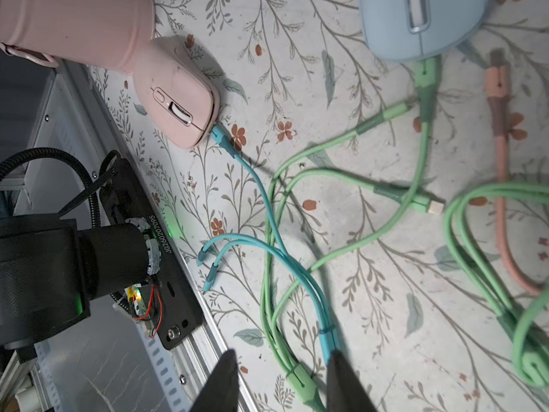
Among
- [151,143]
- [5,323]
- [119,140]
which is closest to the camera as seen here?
[5,323]

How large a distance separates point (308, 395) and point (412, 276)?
11.3 cm

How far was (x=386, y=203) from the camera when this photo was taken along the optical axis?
0.178m

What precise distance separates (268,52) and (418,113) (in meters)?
0.118

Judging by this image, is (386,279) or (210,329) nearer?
(386,279)

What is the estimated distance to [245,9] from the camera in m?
0.226

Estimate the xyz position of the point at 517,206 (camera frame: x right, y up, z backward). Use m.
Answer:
(0.121, 0.000, -0.141)

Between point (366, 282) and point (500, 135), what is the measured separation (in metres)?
0.107

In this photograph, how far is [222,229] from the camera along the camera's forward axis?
0.265m

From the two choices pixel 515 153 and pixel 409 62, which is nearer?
pixel 515 153

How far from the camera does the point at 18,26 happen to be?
0.741 ft

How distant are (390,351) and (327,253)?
7.0 cm

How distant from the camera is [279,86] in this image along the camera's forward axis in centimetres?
21.5

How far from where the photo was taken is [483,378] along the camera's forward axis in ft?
0.517

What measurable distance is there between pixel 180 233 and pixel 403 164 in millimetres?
219

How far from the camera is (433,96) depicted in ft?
0.513

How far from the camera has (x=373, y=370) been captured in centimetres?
19.4

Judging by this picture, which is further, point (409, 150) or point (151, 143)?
point (151, 143)

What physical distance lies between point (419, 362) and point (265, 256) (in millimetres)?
122

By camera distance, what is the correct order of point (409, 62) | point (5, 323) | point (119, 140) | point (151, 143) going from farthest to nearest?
point (119, 140), point (151, 143), point (5, 323), point (409, 62)

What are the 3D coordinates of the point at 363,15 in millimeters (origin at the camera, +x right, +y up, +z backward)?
(48, 95, -153)

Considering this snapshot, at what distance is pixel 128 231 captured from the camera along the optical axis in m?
0.297

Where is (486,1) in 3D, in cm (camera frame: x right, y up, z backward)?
(9.7, 8.7, -12.9)
